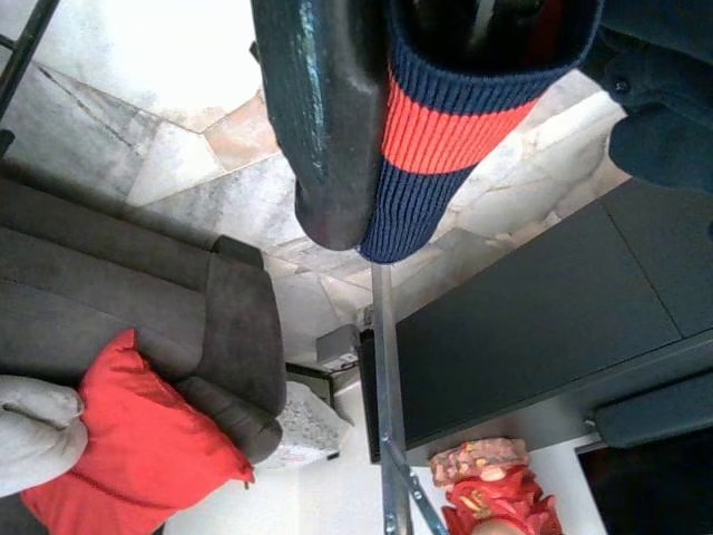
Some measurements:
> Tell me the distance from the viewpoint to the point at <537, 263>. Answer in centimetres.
92
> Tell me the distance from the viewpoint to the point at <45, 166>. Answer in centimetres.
93
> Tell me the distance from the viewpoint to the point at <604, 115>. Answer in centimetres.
98
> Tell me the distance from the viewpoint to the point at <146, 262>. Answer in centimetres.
94
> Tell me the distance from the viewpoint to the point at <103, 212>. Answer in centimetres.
105
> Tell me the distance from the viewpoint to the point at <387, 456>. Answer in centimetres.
52
